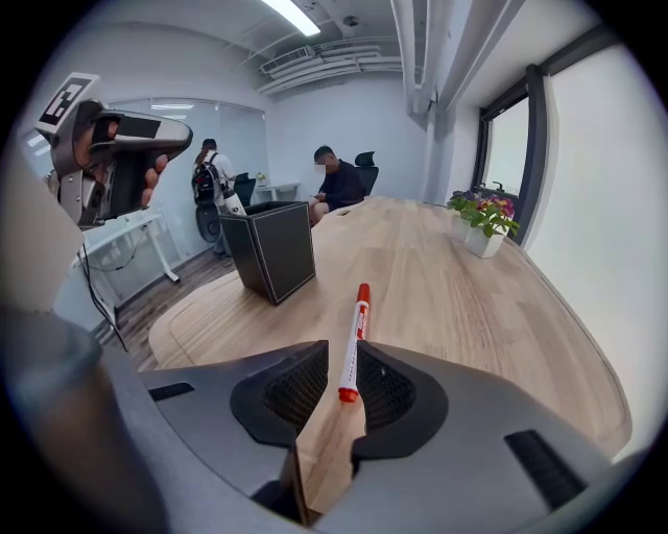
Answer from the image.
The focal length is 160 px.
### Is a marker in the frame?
Yes.

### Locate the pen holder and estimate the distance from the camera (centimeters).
(x=273, y=251), 16.9 cm

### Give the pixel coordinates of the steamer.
I can't see the steamer here.

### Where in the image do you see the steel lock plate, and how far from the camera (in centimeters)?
This image doesn't seem to have a steel lock plate in it.

